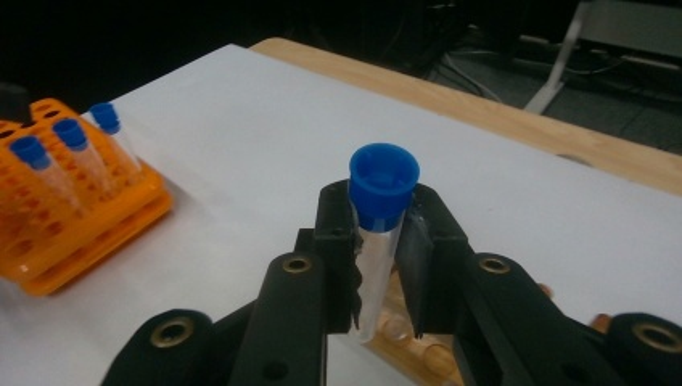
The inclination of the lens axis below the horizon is 46°.
